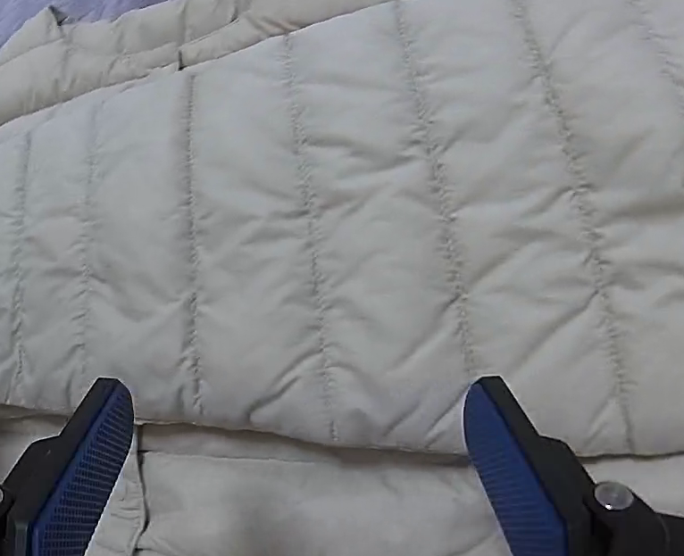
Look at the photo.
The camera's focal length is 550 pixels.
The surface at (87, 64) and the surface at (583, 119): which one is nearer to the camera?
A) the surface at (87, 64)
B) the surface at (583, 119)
B
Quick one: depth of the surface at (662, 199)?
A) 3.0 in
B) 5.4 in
B
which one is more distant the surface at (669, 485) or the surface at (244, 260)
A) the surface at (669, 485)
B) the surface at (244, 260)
B
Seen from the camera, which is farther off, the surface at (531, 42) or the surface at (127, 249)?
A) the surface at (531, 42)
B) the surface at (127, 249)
B
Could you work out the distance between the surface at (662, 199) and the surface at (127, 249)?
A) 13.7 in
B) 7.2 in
B
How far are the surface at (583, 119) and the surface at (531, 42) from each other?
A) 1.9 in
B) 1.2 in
B
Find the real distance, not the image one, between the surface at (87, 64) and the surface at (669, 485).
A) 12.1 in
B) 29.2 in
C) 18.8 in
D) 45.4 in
A
